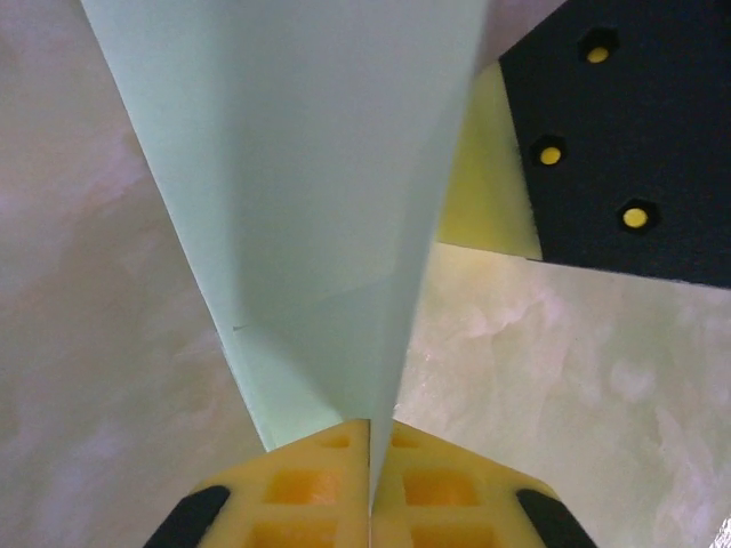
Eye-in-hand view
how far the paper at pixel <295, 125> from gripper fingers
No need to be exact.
7 cm.
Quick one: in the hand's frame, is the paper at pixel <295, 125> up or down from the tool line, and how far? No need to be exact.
5 cm up.
